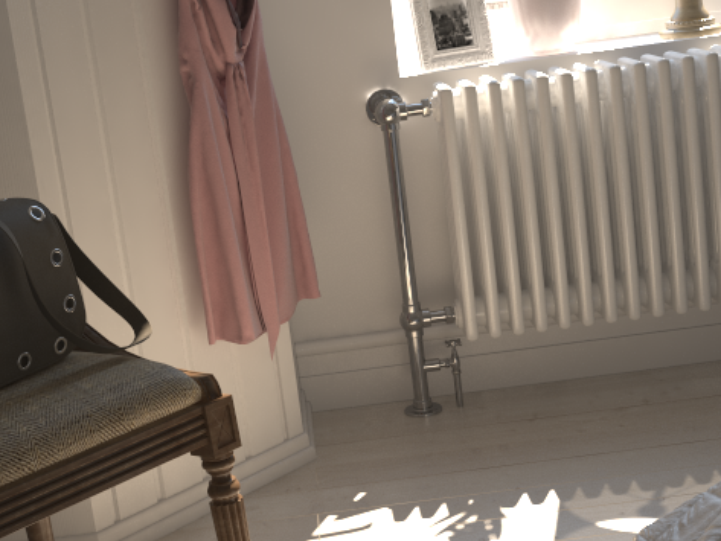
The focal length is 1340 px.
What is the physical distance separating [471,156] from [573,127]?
0.21 m

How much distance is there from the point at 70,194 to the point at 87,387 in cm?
62

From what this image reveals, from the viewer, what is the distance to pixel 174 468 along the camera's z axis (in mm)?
2408

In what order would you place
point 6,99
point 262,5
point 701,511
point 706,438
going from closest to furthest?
point 701,511, point 6,99, point 706,438, point 262,5

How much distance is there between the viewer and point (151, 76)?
7.56 ft

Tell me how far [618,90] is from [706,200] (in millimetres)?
327

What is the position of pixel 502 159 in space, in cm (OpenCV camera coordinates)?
(28, -22, 268)

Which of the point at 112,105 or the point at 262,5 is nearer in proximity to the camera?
the point at 112,105

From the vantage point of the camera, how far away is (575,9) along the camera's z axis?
2837 mm

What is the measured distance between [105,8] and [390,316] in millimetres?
998

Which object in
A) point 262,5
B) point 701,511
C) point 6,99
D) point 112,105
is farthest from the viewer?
point 262,5

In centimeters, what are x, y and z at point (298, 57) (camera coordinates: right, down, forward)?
(-13, -44, 277)

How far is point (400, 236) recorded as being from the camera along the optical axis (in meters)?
2.76

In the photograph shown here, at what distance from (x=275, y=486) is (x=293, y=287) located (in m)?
0.38

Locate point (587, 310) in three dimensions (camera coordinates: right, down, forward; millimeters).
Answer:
(458, 79, 2758)

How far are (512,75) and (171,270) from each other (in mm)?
817

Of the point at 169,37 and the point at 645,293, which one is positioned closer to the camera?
the point at 169,37

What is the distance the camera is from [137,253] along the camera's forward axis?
2.31 meters

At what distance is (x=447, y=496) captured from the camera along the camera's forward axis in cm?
241

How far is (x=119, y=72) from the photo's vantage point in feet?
7.39

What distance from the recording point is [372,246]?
2.87 metres

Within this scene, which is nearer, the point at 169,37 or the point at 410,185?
the point at 169,37

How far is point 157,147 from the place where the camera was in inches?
91.8
